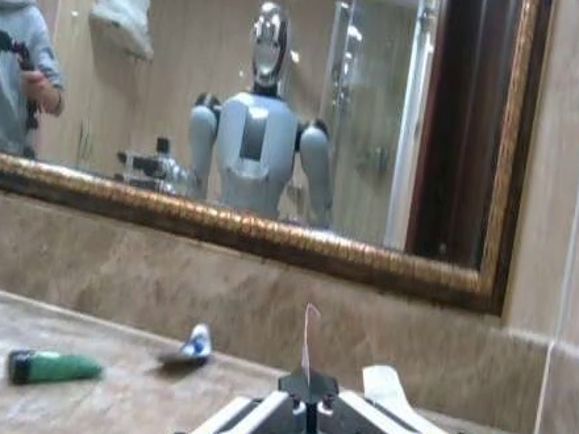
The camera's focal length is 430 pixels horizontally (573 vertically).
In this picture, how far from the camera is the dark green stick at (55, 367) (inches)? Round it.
19 inches.

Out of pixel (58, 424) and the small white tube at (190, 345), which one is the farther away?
The small white tube at (190, 345).

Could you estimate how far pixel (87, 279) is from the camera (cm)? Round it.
71 centimetres.

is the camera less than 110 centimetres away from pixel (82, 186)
Yes.

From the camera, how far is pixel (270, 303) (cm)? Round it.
69 centimetres.

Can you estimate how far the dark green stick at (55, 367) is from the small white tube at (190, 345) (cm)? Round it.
21 centimetres.

